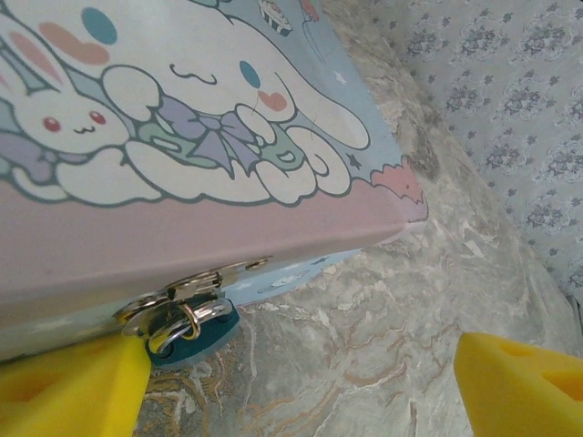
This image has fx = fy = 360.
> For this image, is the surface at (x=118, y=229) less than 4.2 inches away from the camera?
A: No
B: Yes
B
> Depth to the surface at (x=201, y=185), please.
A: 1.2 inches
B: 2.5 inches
B
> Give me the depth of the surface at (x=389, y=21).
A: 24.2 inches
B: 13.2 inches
A
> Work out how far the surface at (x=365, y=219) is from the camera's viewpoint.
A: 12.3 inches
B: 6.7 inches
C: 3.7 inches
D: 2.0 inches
C
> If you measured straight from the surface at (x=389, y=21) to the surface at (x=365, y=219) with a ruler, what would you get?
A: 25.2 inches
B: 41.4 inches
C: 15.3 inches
A
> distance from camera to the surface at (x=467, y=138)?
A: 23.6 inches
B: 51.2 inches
A
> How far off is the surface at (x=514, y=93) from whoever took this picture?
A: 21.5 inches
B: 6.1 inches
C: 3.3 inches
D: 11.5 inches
A
